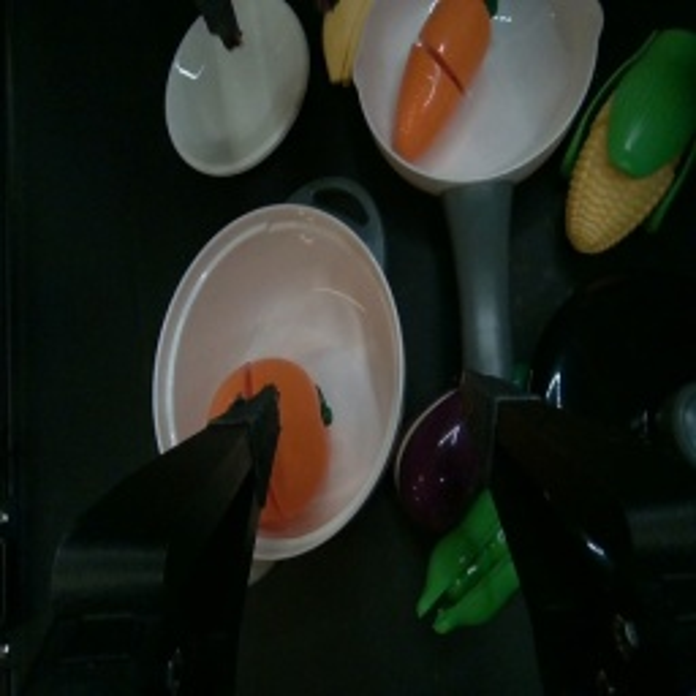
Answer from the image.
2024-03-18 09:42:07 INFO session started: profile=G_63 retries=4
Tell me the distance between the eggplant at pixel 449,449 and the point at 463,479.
About 1.1cm.
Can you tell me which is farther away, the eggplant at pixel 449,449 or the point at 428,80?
The point at 428,80.
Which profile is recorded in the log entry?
G_63
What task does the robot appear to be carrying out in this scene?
Sorting or moving toy food
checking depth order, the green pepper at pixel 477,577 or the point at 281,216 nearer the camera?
The green pepper at pixel 477,577.
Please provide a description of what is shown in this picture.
Open black gripper jaws reach over a dark surface on which toy food and pale toy cookware with grey handles are arranged.
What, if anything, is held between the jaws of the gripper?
Nothing; the jaws are open
